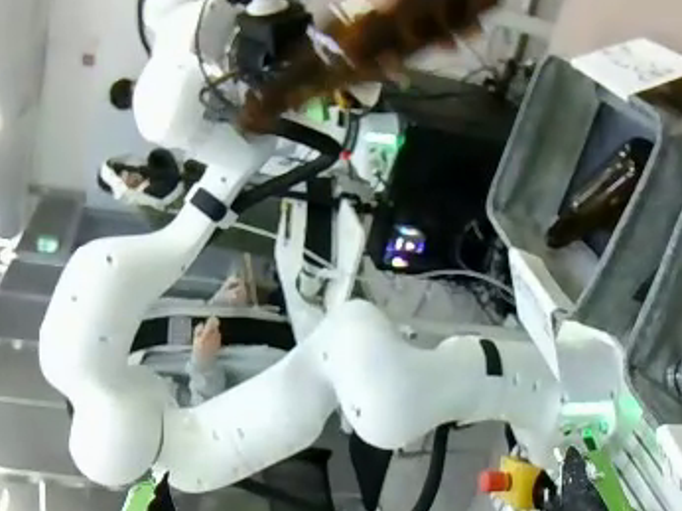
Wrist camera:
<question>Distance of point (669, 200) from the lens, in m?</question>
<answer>About 0.599 m.</answer>
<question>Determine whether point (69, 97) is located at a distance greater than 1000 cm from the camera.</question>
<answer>No.</answer>
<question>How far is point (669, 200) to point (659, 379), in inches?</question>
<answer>About 6.4 in.</answer>
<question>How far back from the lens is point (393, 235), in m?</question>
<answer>About 2.406 m.</answer>
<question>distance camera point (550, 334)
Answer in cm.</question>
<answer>About 72.8 cm.</answer>
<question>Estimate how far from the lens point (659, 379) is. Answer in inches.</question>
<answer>About 23.5 in.</answer>
